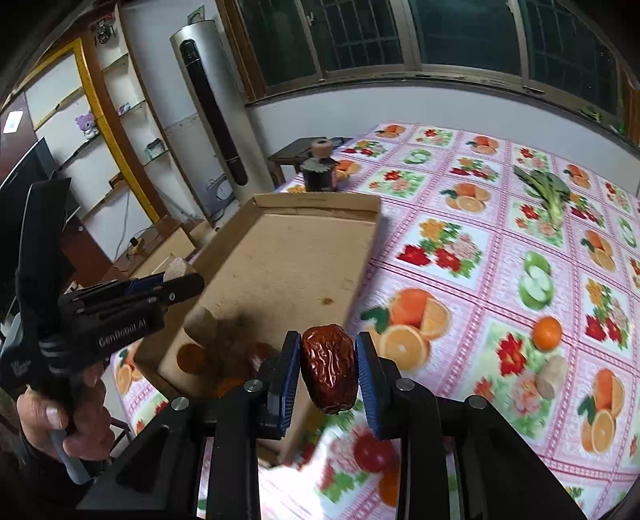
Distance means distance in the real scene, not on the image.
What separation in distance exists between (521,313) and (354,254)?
0.200 metres

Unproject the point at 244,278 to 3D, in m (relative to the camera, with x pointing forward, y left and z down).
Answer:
(0.296, 0.103, 0.003)

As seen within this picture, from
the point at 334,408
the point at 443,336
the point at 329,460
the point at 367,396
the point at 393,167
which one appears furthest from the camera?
the point at 393,167

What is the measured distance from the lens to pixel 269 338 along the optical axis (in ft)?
0.763

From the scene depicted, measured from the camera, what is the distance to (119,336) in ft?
0.309

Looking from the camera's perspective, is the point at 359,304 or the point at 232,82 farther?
the point at 232,82

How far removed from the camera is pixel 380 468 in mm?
126

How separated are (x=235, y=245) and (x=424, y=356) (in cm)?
29.0

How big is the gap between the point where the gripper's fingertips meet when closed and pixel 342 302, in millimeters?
119

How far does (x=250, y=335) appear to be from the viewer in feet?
0.782

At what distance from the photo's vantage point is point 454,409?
6.4cm

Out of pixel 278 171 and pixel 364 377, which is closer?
pixel 364 377

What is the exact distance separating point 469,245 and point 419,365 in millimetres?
164

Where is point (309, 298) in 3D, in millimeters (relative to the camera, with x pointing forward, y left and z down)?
(257, 18, 24)

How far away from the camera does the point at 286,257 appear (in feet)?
1.005

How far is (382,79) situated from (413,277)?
4.424 ft

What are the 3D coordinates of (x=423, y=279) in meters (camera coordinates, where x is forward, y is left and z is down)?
(0.246, -0.103, 0.005)

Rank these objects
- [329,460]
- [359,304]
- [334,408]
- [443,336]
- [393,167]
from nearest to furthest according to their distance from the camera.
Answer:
[334,408], [329,460], [443,336], [359,304], [393,167]

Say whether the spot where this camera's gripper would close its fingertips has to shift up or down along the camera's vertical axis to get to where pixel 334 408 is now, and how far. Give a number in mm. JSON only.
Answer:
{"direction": "down", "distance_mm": 25}

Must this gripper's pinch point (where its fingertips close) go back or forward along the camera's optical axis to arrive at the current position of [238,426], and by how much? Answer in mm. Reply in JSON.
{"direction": "back", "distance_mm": 73}

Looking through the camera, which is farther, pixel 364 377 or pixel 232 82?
pixel 232 82

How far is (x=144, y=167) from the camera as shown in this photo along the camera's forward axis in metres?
1.383

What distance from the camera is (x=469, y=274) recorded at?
0.236 meters

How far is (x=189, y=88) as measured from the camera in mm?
1205

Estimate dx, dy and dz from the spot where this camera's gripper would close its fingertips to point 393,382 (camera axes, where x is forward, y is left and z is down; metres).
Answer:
(-0.050, -0.023, 0.001)

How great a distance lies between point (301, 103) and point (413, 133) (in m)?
1.316

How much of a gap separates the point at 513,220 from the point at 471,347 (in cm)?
21.4
